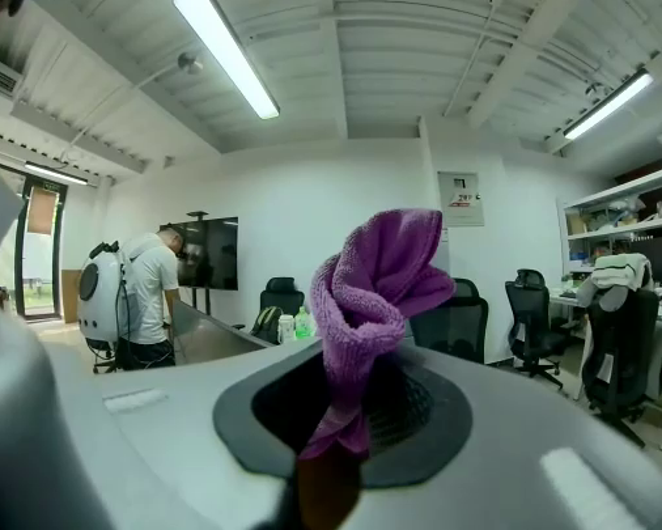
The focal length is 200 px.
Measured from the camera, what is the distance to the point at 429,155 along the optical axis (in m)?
1.604

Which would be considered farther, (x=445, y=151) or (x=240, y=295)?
(x=240, y=295)

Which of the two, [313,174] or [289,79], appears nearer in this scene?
[289,79]

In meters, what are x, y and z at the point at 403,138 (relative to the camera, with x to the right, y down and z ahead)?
(0.788, -1.407, 1.833)

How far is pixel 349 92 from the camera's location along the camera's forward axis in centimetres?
141.9

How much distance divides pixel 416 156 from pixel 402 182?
370 mm

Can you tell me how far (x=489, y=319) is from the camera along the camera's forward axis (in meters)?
1.555

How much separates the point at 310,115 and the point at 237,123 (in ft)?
2.815

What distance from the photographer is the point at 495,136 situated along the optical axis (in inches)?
57.23

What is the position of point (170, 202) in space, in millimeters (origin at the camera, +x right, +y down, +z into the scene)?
(-2249, -809, 2300)

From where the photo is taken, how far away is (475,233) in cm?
154.6

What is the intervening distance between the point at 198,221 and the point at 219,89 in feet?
4.299

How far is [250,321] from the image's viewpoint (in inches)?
81.35

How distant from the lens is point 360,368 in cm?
7.9

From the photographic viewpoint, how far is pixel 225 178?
7.070ft

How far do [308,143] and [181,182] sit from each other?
1861 mm

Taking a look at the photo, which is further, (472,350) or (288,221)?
(288,221)
